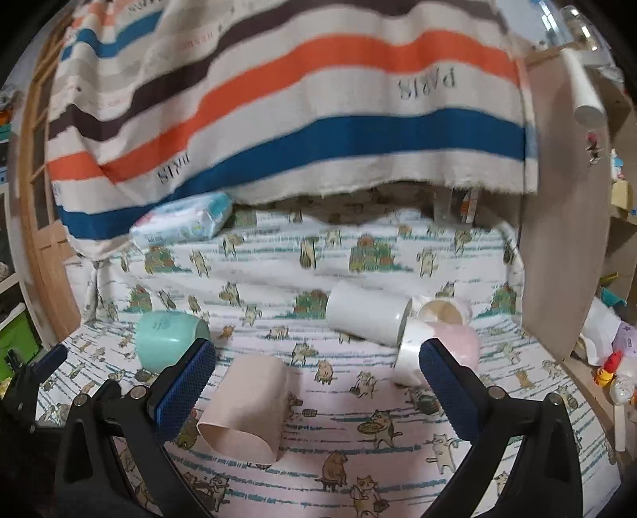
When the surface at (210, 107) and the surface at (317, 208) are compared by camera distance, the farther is the surface at (317, 208).
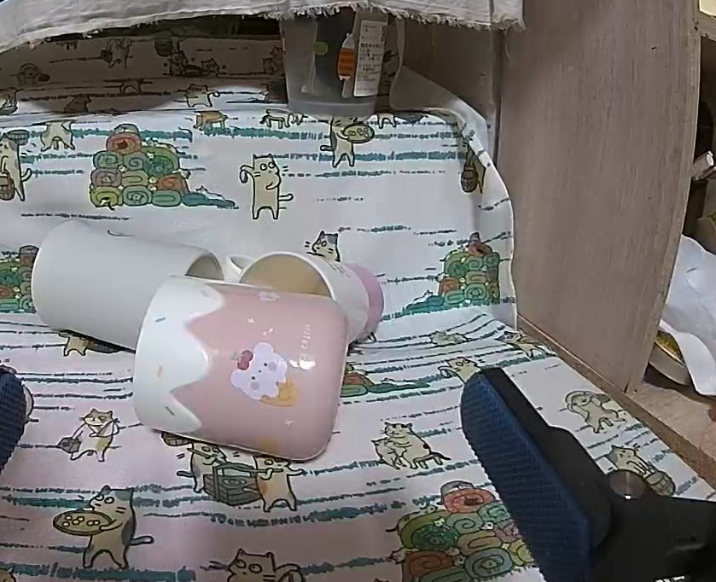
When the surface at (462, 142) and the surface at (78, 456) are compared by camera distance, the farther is the surface at (462, 142).
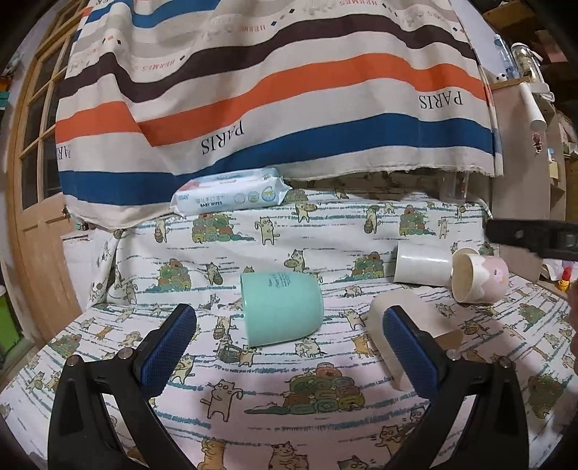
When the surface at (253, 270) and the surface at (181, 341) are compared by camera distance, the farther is the surface at (253, 270).
